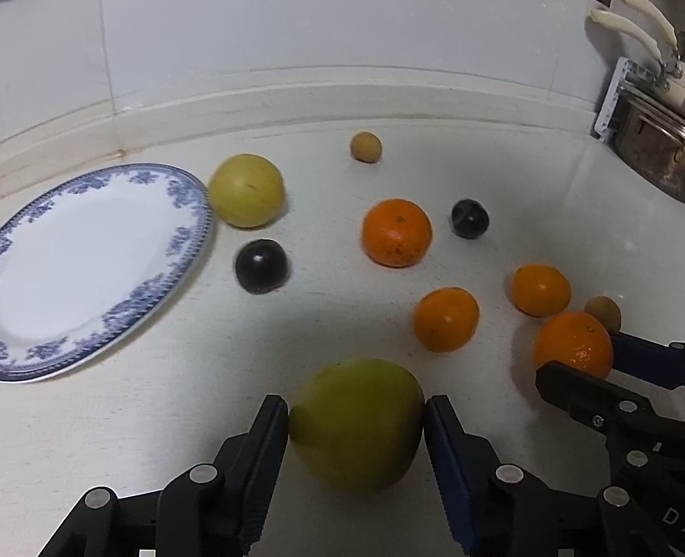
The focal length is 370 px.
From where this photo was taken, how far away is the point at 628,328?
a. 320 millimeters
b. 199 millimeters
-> b
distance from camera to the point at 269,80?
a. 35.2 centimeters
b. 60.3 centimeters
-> a
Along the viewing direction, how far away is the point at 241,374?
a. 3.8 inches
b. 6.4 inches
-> b
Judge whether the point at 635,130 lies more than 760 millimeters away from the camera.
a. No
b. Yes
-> a
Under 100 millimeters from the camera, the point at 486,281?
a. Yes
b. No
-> b
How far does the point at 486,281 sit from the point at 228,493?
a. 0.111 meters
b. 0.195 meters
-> b
